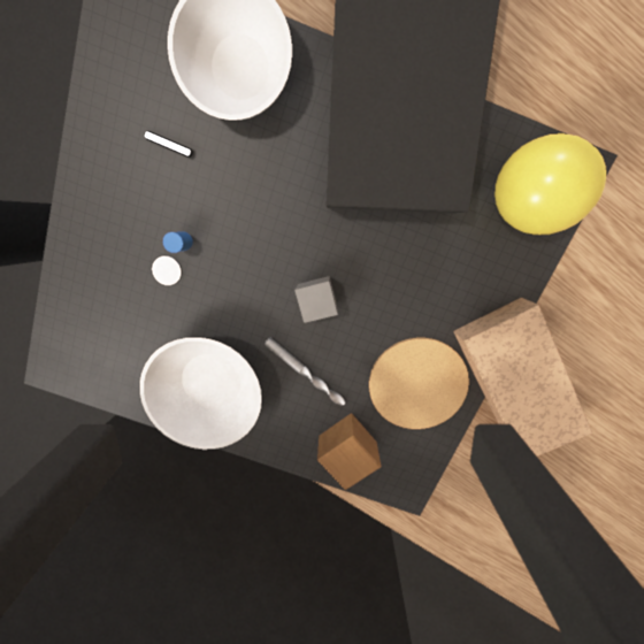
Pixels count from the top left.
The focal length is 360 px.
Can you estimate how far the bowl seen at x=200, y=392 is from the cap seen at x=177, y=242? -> Measured point to point, the cap seen at x=177, y=242 and the bowl seen at x=200, y=392 are 5.6 inches apart.
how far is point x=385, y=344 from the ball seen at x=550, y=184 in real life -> From the ball seen at x=550, y=184 to point x=385, y=344 it is 6.7 inches.
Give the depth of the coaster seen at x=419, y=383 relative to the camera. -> Judging by eye, the coaster seen at x=419, y=383 is 13.2 inches from the camera.
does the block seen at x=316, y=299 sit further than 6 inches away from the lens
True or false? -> true
